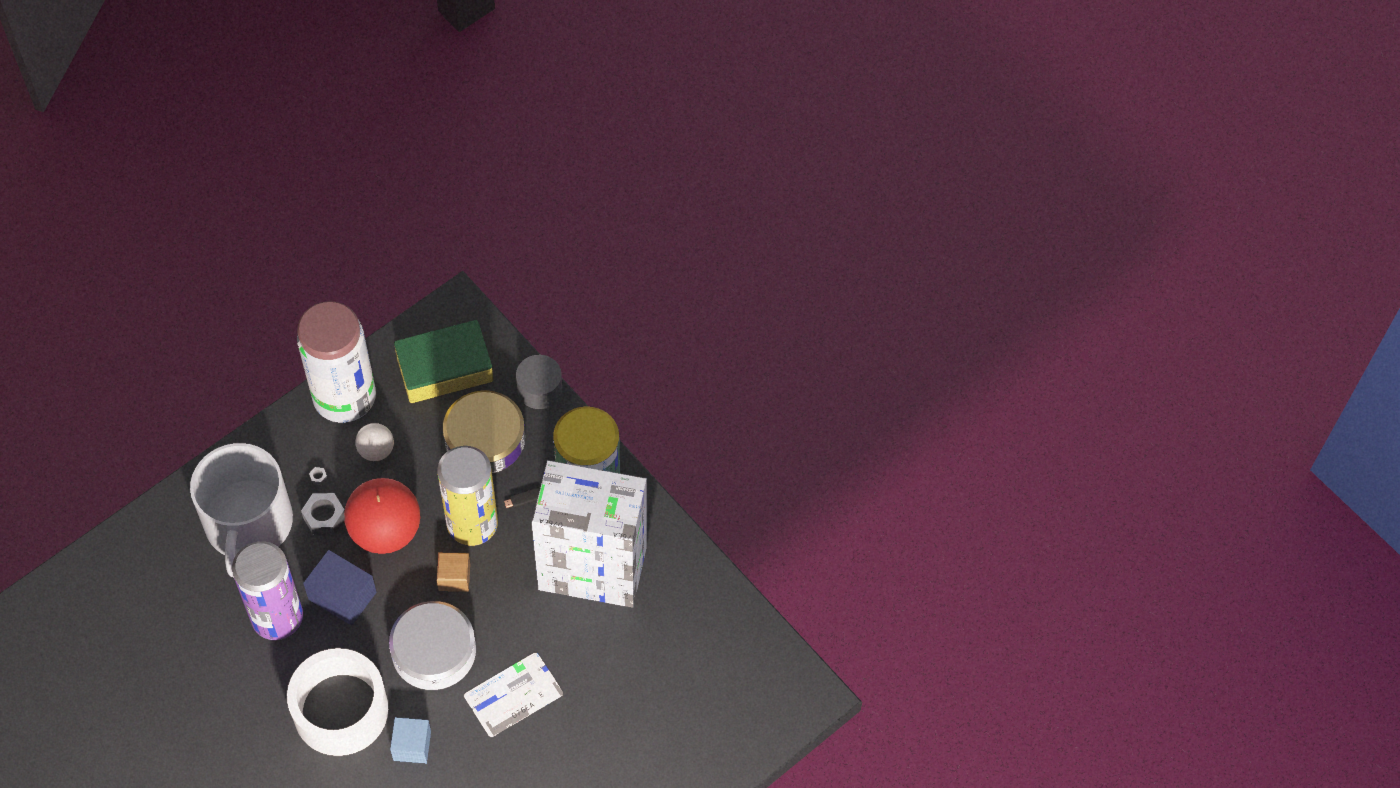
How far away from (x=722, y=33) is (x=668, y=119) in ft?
0.613

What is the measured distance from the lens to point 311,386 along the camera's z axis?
253.3cm

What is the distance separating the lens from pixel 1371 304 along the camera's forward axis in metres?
3.700

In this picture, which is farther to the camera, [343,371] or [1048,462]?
[1048,462]

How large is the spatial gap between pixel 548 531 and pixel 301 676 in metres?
0.288

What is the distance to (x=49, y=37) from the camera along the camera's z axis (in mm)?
3752

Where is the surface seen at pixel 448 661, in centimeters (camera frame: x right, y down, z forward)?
(-25.0, 26.6, 242.6)

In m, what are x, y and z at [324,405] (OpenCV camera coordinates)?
(-0.393, 0.012, 2.552)

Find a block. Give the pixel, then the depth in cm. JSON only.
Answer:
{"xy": [410, 740], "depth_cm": 238.9}

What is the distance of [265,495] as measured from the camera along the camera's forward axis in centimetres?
254.0

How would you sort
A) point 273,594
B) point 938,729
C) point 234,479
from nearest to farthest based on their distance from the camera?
point 273,594, point 234,479, point 938,729

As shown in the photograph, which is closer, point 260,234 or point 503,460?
point 503,460

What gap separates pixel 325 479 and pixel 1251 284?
1711 mm

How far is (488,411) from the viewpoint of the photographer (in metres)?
2.556

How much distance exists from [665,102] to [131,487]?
3.355 feet

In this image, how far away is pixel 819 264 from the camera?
12.183ft

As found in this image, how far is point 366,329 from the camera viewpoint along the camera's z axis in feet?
11.962

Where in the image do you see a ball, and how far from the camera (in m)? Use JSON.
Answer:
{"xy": [374, 442], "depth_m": 2.534}

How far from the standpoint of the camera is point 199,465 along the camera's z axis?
8.089 feet
